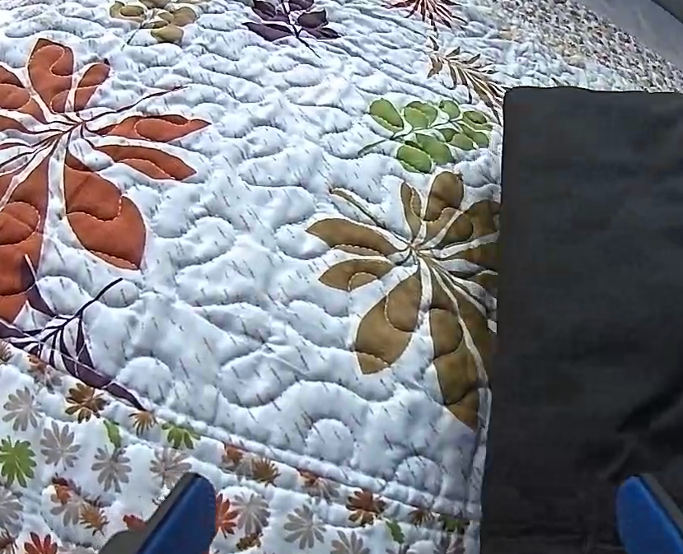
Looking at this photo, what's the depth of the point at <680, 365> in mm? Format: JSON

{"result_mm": 144}

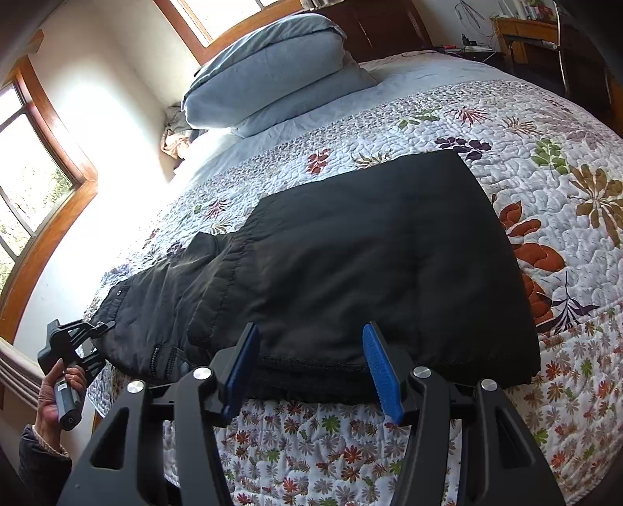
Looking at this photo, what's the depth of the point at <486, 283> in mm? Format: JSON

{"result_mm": 109}

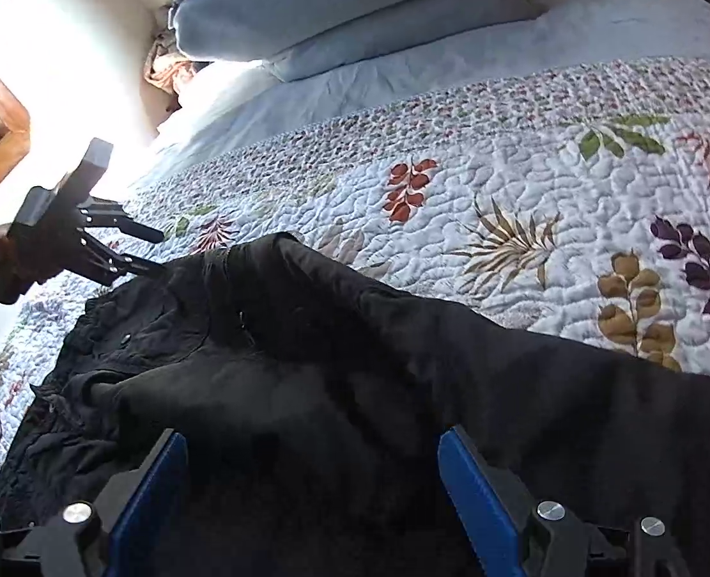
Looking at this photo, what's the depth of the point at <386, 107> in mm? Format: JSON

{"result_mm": 555}

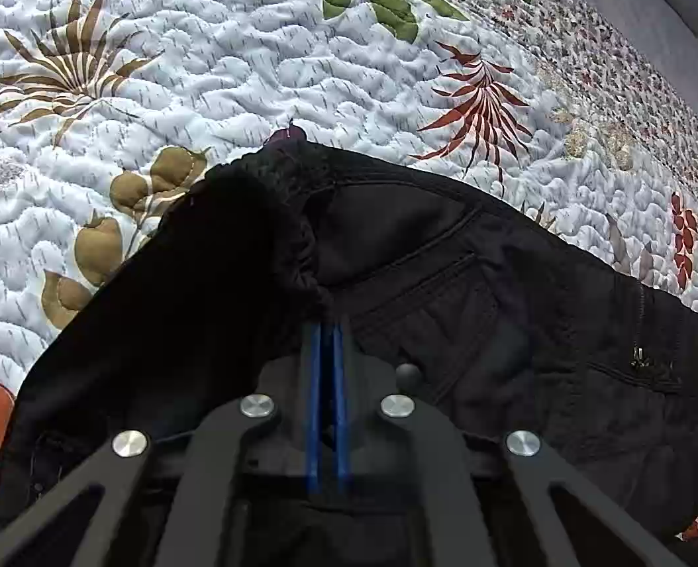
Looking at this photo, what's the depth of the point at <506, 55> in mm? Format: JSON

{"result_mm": 247}

